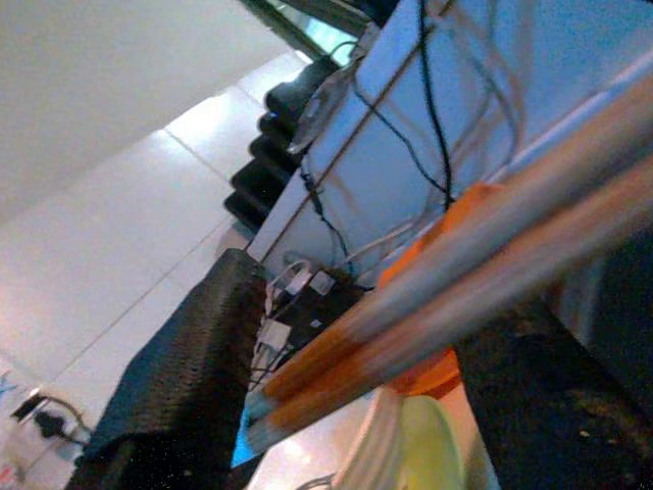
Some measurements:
| 3D dist the spot at pixel <214, 273> to the spot at pixel <60, 408> (centimetres) | 77.5 |
| far object the spot at pixel <55, 438> vs the spot at pixel <188, 393> | spot at pixel <55, 438> |
| the spot at pixel <47, 396> distance from viewpoint (centimetres) | 68.0 |
| the spot at pixel <60, 408> camera distance (centimetres) | 67.6 |
| viewer distance to the spot at pixel <384, 189> (centimetres) | 55.9 |
| depth separation the spot at pixel <445, 285> to the spot at pixel <214, 273> (centimetres) | 2.1 |
